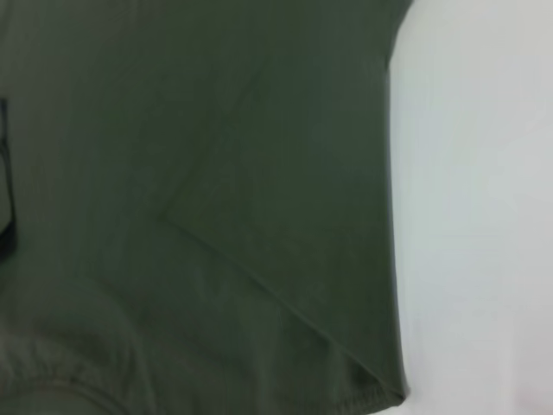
- pixel x=280, y=189 depth from viewpoint: 33.0 cm
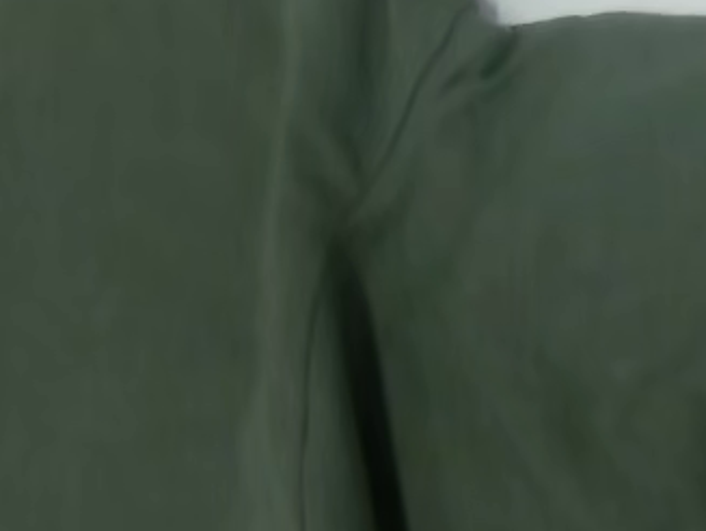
- pixel x=180, y=493 depth from viewpoint: 26.1 cm
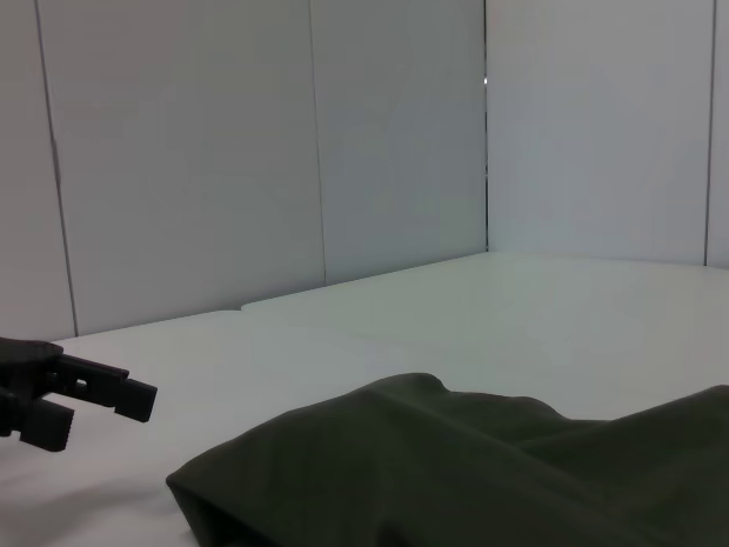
- pixel x=221, y=421 depth from viewpoint: 55.1 cm
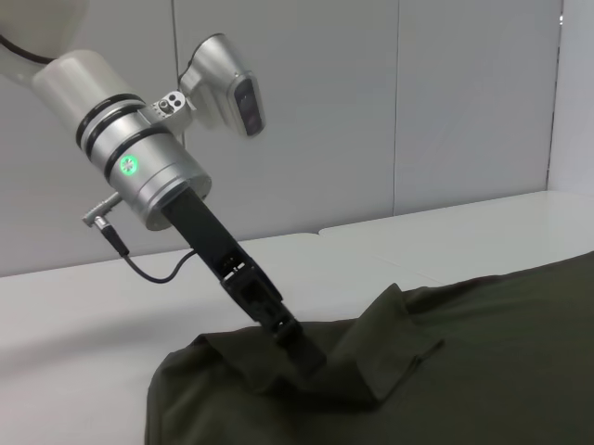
- pixel x=373, y=184 depth from viewpoint: 101.8 cm
